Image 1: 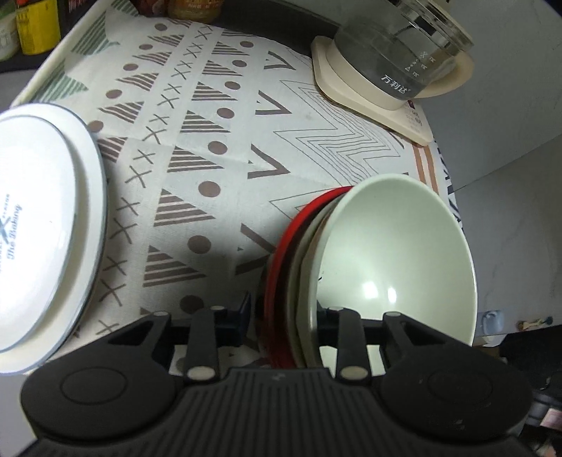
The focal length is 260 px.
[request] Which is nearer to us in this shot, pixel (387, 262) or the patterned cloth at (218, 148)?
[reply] pixel (387, 262)
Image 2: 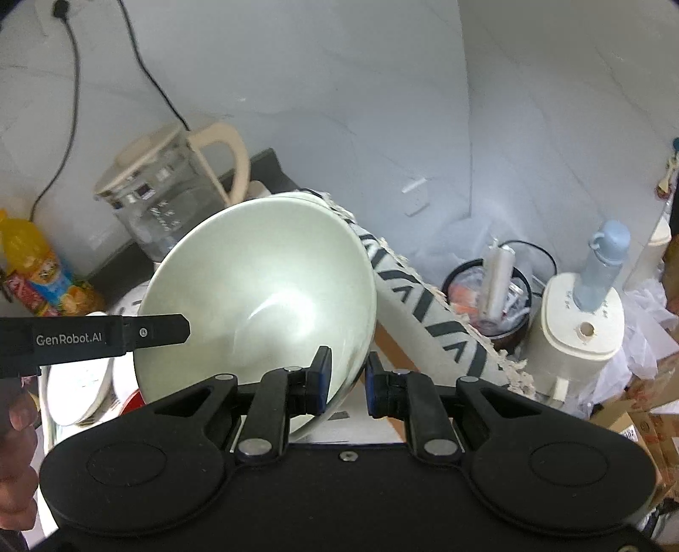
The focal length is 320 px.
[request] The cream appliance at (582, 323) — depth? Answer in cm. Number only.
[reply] 48.8
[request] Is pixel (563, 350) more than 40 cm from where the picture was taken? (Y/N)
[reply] Y
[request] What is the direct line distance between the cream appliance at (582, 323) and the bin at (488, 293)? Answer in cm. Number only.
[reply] 24.3
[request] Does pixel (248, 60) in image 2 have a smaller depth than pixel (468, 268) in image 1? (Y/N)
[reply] N
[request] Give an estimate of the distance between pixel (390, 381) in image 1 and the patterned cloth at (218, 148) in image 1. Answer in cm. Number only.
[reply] 22.6
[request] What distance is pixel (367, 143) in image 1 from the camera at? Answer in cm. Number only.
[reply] 31.3
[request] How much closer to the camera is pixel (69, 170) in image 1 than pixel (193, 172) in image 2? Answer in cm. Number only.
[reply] 23.5
